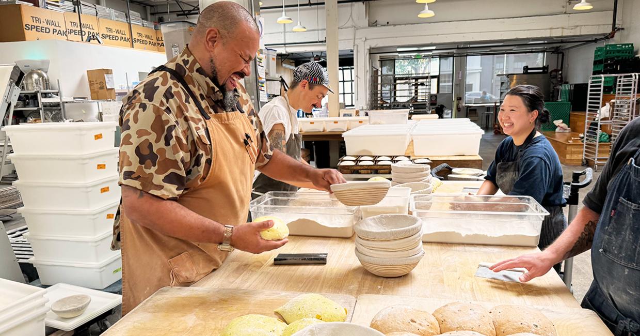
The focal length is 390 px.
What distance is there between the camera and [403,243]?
4.38 feet

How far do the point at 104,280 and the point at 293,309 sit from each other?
2.89 m

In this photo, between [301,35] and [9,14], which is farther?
[301,35]

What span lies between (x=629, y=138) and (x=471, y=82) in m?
18.6

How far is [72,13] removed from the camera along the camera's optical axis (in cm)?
866

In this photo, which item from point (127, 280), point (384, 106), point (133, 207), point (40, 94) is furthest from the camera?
point (384, 106)

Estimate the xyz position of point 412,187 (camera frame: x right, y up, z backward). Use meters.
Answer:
(0.52, -0.11, -2.22)

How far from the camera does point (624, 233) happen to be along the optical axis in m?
1.17

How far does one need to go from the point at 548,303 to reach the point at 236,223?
3.61ft

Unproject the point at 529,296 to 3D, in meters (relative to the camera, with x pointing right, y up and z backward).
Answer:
(0.67, -0.41, -1.25)

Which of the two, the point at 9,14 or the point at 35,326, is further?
the point at 9,14

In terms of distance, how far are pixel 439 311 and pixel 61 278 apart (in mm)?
3508

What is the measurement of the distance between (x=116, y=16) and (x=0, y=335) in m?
10.2

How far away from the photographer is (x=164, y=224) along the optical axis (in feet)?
4.16

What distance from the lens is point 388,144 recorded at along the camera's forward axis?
4.19m

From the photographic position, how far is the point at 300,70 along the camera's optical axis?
2.96 m

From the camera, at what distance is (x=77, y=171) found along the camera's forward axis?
10.4 ft

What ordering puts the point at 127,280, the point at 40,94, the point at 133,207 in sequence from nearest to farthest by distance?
the point at 133,207
the point at 127,280
the point at 40,94

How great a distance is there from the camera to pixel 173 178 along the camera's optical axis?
4.21 feet

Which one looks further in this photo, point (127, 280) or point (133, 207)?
point (127, 280)

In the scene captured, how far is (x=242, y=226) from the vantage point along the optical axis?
131 centimetres

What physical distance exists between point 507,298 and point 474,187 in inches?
67.3

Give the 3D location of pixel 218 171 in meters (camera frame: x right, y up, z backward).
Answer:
(-0.37, -0.01, -1.41)
